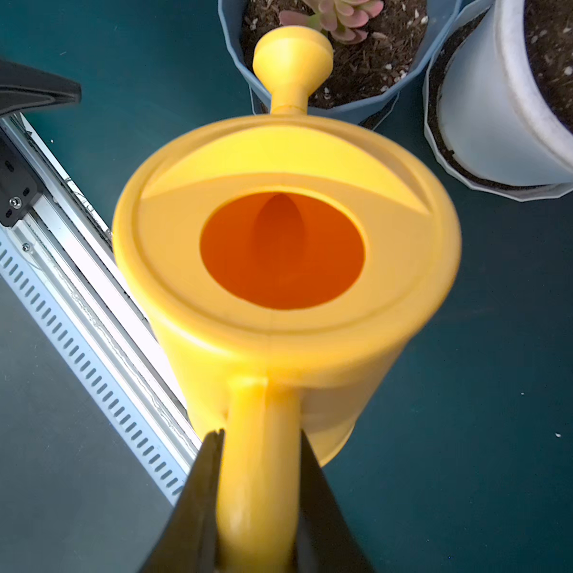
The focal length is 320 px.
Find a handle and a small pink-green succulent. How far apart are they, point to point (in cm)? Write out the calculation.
Handle: at (259, 468), depth ≈ 5.5 cm
Small pink-green succulent: at (345, 18), depth ≈ 20.7 cm
Difference in the image plane ≈ 19.4 cm
Depth difference = 20.7 − 5.5 = 15.2 cm
Total distance = √(difference in the image plane² + depth difference²) = √(19.4² + 15.2²) = 24.6 cm
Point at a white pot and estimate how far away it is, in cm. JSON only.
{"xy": [507, 140], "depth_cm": 22.2}
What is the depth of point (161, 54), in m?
0.339
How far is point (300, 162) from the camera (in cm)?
9.7
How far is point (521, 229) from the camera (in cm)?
28.9
